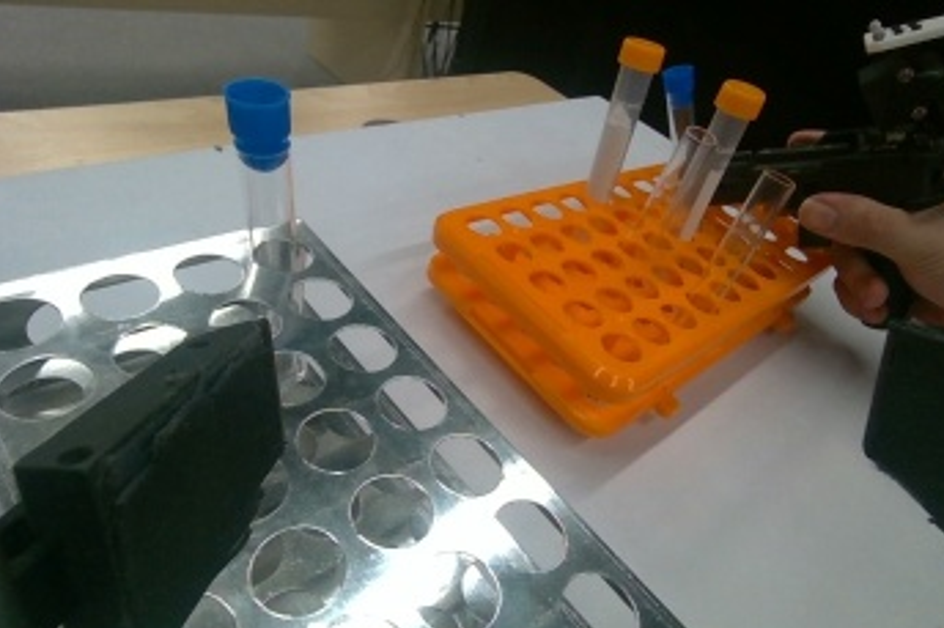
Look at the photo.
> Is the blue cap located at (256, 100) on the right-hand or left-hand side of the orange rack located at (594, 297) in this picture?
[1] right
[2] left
2
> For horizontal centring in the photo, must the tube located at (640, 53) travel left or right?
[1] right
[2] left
2
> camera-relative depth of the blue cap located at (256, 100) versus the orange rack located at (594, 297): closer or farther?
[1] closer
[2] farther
1
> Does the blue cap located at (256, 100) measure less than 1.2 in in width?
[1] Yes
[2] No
1
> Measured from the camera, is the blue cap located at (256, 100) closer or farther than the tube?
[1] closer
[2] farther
1
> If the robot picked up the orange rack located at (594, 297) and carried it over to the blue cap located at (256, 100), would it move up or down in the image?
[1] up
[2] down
1
